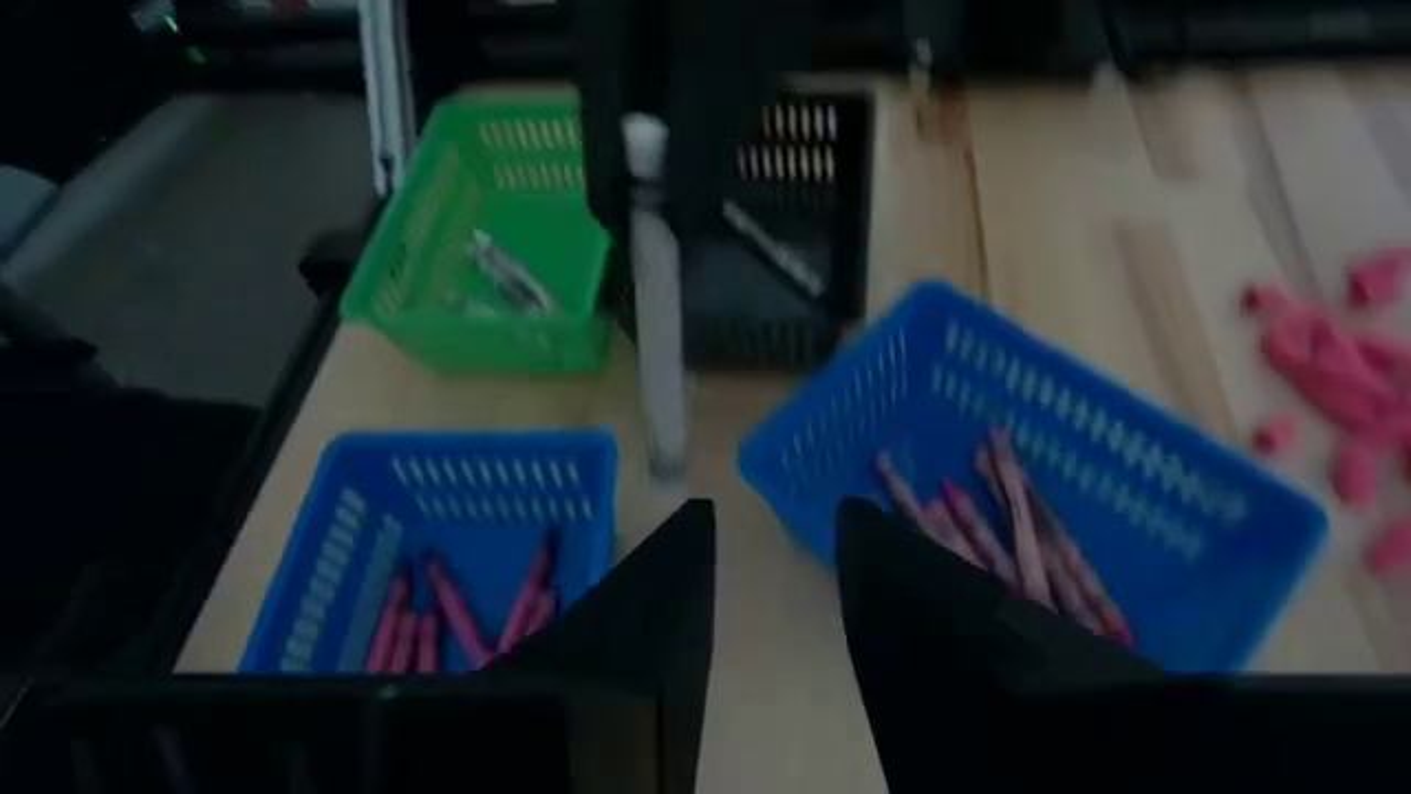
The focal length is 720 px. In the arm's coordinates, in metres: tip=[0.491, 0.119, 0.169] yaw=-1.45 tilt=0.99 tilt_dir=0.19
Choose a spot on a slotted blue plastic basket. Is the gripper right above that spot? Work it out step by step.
Slotted blue plastic basket: pixel (1198, 532)
Going straight down, the gripper lands at: (795, 747)
Offset right in the picture ≈ 0.147 m
Offset up in the picture ≈ 0.063 m
Picture right, in the arm's axes = (cos(yaw), sin(yaw)) = (cos(-1.45), sin(-1.45)) = (0.121, -0.993)
Picture up, in the arm's axes = (-sin(yaw), cos(yaw)) = (0.993, 0.121)
Move = offset right × picture right + offset up × picture up = 0.147 × (0.121, -0.993) + 0.063 × (0.993, 0.121) = (0.080, -0.138) m
New position = tip + move = (0.491, 0.119) + (0.080, -0.138) = (0.571, -0.019) m
Length of the move = √(0.080² + (-0.138)²) = 0.160 m
Lined up (within 0.02 m)? 0.160 ≥ 0.02, so no
